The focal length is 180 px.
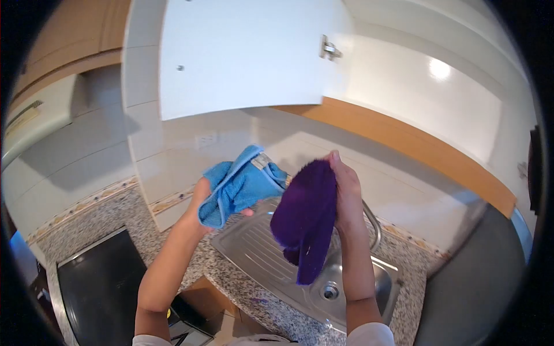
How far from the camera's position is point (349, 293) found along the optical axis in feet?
0.867

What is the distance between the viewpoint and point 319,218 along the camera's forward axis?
8.30 inches

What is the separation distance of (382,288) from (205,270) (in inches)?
30.08

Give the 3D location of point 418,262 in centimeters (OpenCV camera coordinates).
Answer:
(74.1, 46.9, 56.9)

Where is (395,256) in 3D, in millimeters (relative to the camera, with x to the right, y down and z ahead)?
(632, 445, 659)

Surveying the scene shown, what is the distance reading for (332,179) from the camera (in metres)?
0.222

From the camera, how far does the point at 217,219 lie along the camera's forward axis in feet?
0.741

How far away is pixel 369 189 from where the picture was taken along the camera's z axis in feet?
2.228

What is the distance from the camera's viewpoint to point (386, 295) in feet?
1.630

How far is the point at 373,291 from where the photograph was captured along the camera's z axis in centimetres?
25.5

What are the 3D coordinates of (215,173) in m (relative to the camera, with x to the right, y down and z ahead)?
(-0.072, 0.005, 0.218)

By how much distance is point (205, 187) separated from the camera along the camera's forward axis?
0.234 meters

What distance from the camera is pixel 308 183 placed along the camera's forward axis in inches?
8.56

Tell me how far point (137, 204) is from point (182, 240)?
85.1cm
